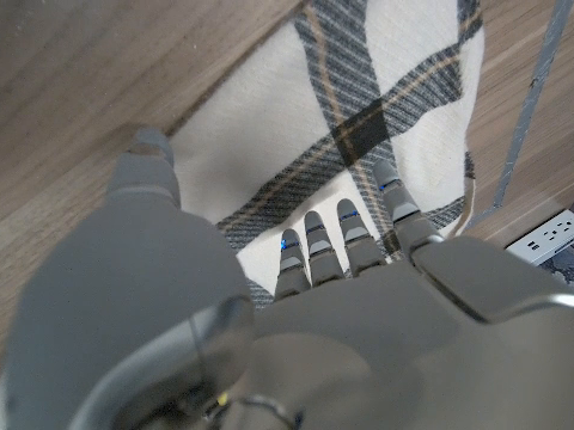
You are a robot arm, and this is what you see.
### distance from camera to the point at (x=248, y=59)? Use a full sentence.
Along the camera's viewing axis, the point at (x=248, y=59) is 13.5 cm out.

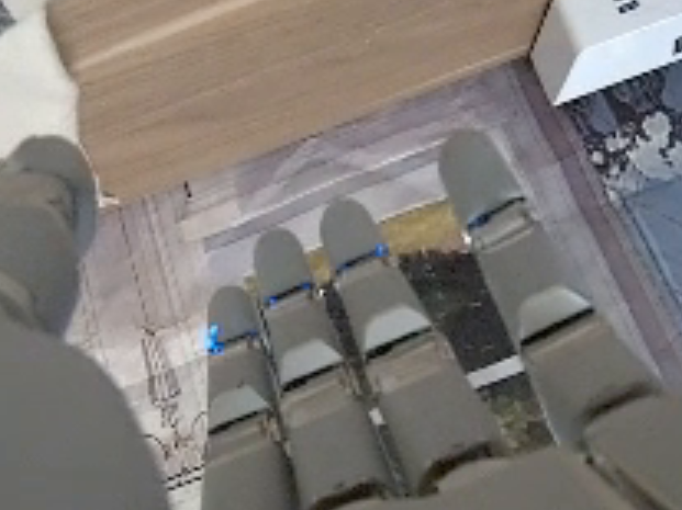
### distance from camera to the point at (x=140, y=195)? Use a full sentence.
Along the camera's viewing axis, the point at (x=140, y=195) is 55.7 cm out.

